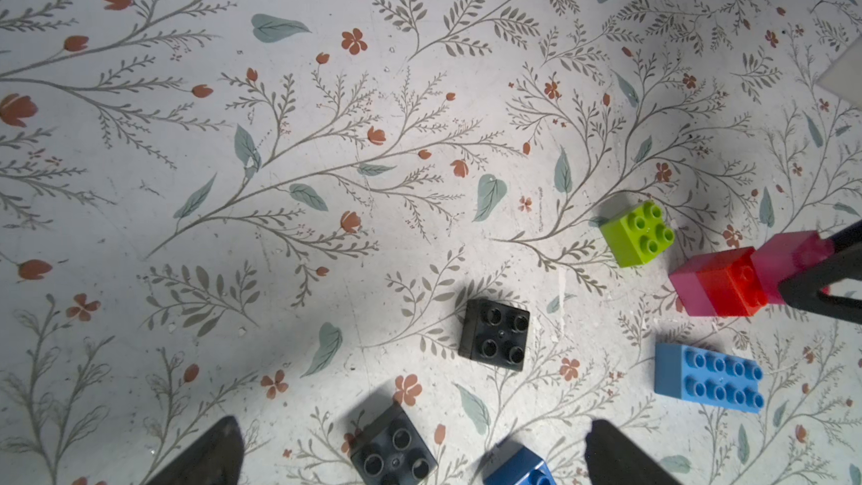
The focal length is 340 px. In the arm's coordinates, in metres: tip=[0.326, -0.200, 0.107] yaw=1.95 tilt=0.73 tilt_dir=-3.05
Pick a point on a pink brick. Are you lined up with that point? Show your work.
Pink brick: pixel (793, 251)
Spot straight below the gripper: (382, 385)
Gap right in the picture ≈ 0.228 m
Gap up in the picture ≈ 0.069 m
Picture right, in the arm's axes = (cos(yaw), sin(yaw)) = (cos(1.95), sin(1.95)) = (-0.370, 0.929)
Picture up, in the arm's axes = (-sin(yaw), cos(yaw)) = (-0.929, -0.370)
Move = gap right * picture right + gap up * picture up = 0.228 * (-0.370, 0.929) + 0.069 * (-0.929, -0.370) = (-0.148, 0.186) m
Goal = tip + move = (0.326, -0.200) + (-0.148, 0.186) = (0.178, -0.014) m
Distance to move = sqrt((-0.148)^2 + 0.186^2) = 0.238 m
Lined up (within 0.02 m)? 0.238 >= 0.02, so no
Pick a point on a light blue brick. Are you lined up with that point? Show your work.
Light blue brick: pixel (697, 376)
Spot straight below the gripper: (382, 385)
Gap right in the picture ≈ 0.197 m
Gap up in the picture ≈ 0.001 m
Picture right, in the arm's axes = (cos(yaw), sin(yaw)) = (cos(1.95), sin(1.95)) = (-0.370, 0.929)
Picture up, in the arm's axes = (-sin(yaw), cos(yaw)) = (-0.929, -0.370)
Move = gap right * picture right + gap up * picture up = 0.197 * (-0.370, 0.929) + 0.001 * (-0.929, -0.370) = (-0.074, 0.183) m
Goal = tip + move = (0.326, -0.200) + (-0.074, 0.183) = (0.252, -0.017) m
Distance to move = sqrt((-0.074)^2 + 0.183^2) = 0.197 m
Lined up (within 0.02 m)? 0.197 >= 0.02, so no
